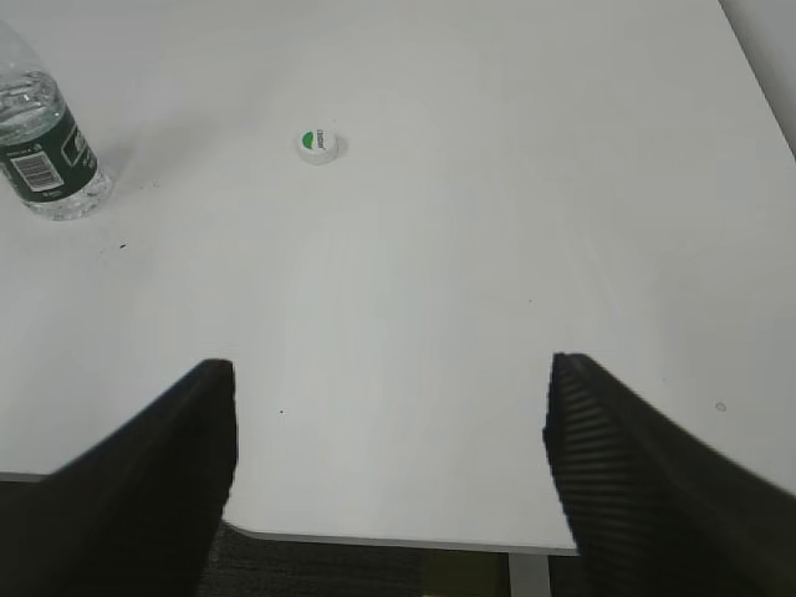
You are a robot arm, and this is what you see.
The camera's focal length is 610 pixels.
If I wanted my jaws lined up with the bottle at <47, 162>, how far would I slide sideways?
8.8 in to the left, approximately.
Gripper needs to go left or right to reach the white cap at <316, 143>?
That's left.
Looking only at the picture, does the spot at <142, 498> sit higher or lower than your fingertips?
In the picture, the spot at <142, 498> appears lower than the fingertips.
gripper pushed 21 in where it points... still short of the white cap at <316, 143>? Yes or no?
No.
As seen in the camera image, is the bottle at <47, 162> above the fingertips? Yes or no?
Yes.
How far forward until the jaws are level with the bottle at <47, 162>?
12.1 in more.
